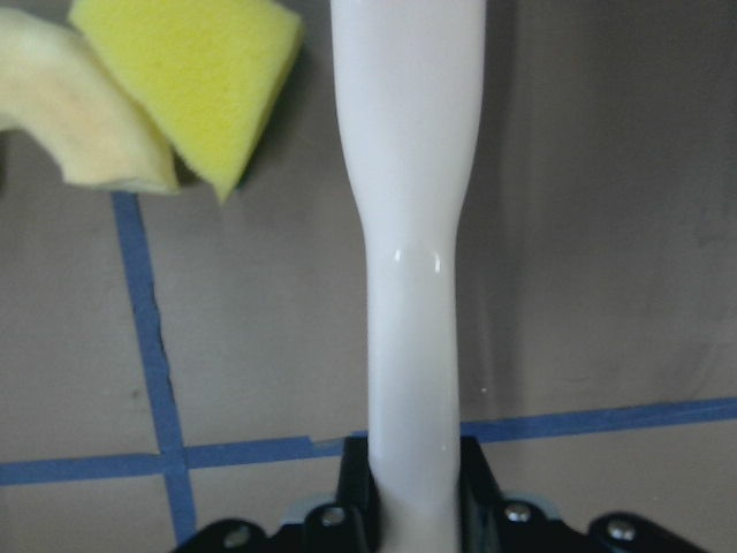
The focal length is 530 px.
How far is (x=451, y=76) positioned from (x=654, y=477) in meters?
0.185

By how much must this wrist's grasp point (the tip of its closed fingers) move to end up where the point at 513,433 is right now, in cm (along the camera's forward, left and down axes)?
(5.3, -4.4, 0.4)

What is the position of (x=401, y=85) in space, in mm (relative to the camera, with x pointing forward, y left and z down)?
(130, -6, -46)

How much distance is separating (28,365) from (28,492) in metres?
0.055

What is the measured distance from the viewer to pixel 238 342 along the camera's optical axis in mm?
201

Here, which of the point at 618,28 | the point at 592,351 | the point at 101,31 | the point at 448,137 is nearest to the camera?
the point at 448,137

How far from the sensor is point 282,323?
20.0cm

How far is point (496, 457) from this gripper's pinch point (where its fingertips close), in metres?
0.068

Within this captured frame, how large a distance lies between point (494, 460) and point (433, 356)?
0.350ft

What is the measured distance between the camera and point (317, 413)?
20.8 centimetres

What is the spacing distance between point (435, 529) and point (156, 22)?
15.8 centimetres

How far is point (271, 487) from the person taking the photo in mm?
215

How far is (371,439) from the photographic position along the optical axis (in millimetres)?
132

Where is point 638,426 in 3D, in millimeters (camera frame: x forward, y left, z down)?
(213, -105, 62)

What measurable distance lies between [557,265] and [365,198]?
0.095 metres

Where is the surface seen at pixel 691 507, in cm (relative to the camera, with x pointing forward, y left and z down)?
(22.2, -13.2, 9.8)

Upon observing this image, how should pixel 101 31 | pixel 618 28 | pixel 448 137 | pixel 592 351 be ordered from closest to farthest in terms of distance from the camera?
pixel 448 137 → pixel 101 31 → pixel 618 28 → pixel 592 351

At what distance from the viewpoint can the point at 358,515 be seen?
115mm

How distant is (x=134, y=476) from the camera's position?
0.696 feet

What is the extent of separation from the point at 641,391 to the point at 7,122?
0.784 ft

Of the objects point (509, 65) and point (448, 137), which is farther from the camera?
point (509, 65)

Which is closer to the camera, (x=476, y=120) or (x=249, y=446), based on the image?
(x=476, y=120)

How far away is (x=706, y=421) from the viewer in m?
0.213

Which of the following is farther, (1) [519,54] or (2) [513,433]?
(2) [513,433]

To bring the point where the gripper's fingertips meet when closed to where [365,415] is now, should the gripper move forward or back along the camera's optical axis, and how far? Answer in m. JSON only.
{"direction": "forward", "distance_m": 0.049}

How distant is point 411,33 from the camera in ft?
0.424

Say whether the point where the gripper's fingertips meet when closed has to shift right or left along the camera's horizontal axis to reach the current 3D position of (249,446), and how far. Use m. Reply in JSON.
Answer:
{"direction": "left", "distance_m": 0.061}
